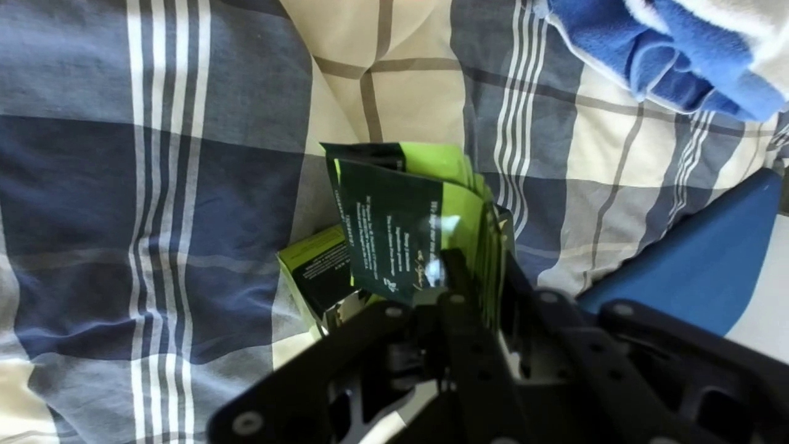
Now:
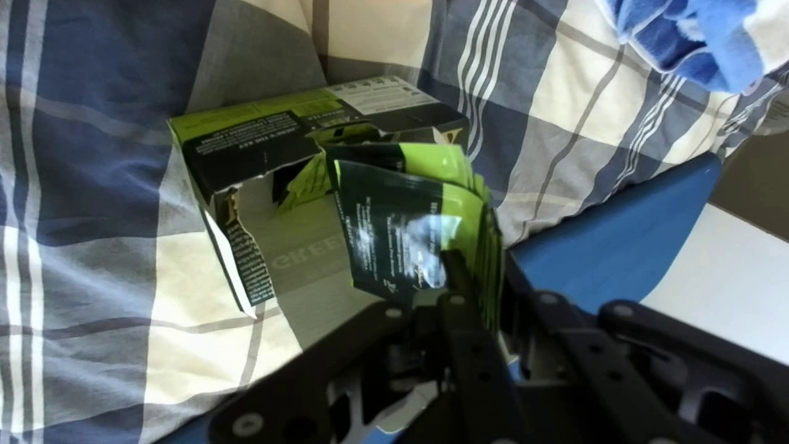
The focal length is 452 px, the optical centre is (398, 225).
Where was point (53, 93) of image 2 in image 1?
[198, 251]
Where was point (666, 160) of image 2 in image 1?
[717, 187]
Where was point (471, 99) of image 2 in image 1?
[510, 179]
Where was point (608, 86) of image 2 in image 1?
[636, 138]
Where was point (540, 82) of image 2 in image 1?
[571, 149]
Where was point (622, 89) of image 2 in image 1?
[651, 137]
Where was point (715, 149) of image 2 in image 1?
[769, 164]
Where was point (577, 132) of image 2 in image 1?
[616, 183]
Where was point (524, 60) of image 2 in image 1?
[551, 135]
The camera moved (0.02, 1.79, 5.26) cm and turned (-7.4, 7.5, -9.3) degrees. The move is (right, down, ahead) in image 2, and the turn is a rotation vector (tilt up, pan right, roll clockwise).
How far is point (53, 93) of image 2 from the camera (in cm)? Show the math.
Match in image 1: (198, 251)
Lens distortion: small
Corrected for the turn = (198, 251) rotated by (7.4, -7.5, 9.3) degrees = (124, 152)
Shift in x = 124 - 53 = 71 px
Pixels from centre = 124 - 398 = -274 px
Depth = (focal length · move right - pixels from centre · move ahead) / shift = (452 · 0.02 - (-274) · 5.26) / 71 = (9.04 - (-1441.24)) / 71 = 1450.28 / 71 = 20.4 cm
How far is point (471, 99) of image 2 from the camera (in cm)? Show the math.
Match in image 1: (510, 179)
Lens distortion: small
Corrected for the turn = (510, 179) rotated by (7.4, -7.5, 9.3) degrees = (461, 135)
Shift in y = 135 - 99 = 36 px
Pixels from centre = 135 - 225 = -90 px
Depth = (focal length · move down - pixels from centre · move ahead) / shift = (452 · 1.79 - (-90) · 5.26) / 36 = (809.08 - (-473.4)) / 36 = 1282.48 / 36 = 35.6 cm
